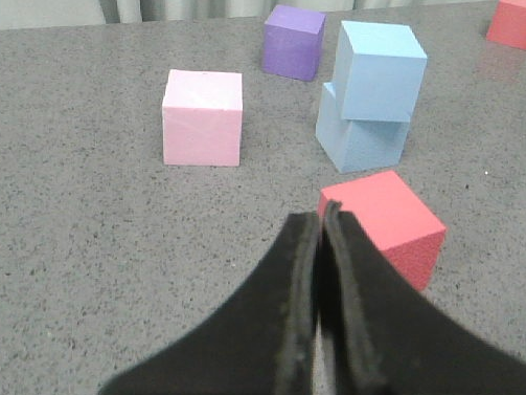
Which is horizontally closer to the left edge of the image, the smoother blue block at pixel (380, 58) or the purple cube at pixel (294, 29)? the purple cube
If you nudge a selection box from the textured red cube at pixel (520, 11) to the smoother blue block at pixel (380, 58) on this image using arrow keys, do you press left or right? left
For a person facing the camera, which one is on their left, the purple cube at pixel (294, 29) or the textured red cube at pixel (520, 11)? the textured red cube
